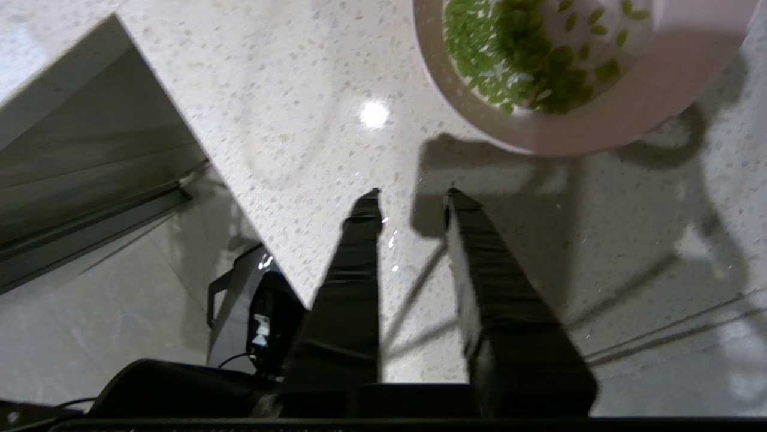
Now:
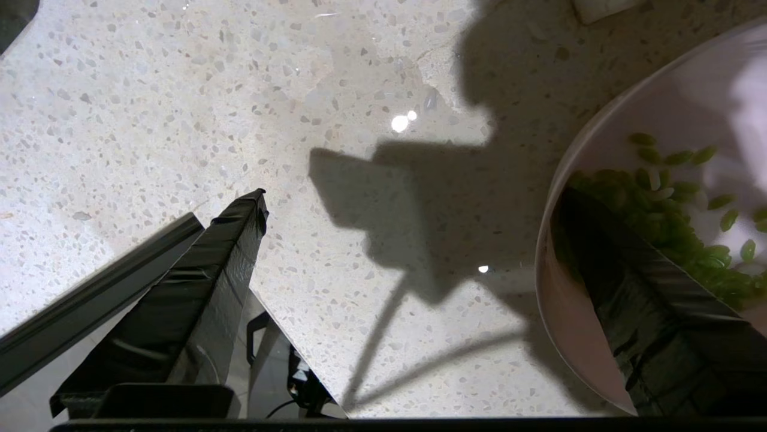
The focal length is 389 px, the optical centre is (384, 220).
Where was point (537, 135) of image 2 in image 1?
out of view
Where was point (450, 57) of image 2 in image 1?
out of view
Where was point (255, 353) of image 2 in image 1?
[215, 315]
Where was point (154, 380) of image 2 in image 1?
on the gripper
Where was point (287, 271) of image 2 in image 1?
[199, 60]
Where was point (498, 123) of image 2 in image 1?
out of view
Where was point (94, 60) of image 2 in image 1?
out of view
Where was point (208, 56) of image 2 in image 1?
out of view
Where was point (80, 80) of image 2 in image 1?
out of view
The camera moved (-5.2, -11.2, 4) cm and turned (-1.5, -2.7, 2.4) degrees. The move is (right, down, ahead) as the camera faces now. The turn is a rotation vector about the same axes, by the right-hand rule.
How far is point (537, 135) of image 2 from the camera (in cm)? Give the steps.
In image 1: out of view, so can't triangulate
Depth ≈ 13.1 cm
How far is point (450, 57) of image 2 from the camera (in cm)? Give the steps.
In image 1: out of view, so can't triangulate
Depth ≈ 12.7 cm
